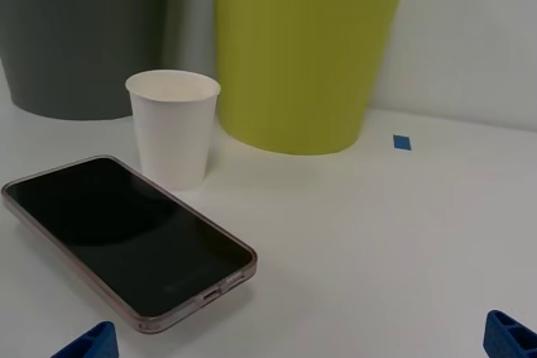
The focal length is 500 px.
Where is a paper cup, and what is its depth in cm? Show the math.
Location: (173, 123)
Opposite edges: (134, 122), (210, 136)
Span in the image = √((210 − 134)² + (136 − 122)²) = 77 px
Physical span ≈ 5.9 cm
Distance from the camera = focal length × physical span / span in the image = 500 × 5.9 / 77 = 38.3 cm
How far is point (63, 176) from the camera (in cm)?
33.2
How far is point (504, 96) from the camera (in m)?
0.636
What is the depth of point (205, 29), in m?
0.604
